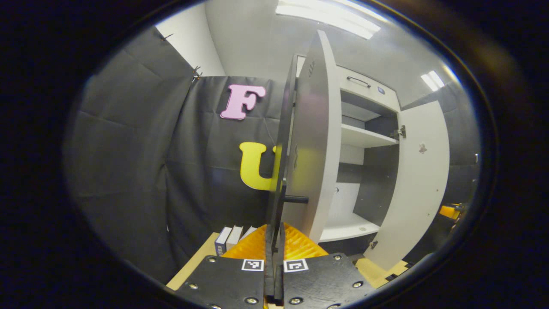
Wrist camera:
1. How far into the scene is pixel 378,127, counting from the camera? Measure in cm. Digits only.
57.7
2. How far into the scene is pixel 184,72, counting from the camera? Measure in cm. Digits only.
69.9
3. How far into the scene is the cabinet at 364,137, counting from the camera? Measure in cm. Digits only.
47.5
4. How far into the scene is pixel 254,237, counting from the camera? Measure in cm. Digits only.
10.5
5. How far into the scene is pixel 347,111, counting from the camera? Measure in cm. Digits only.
62.5
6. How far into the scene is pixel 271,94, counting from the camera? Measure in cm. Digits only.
92.1
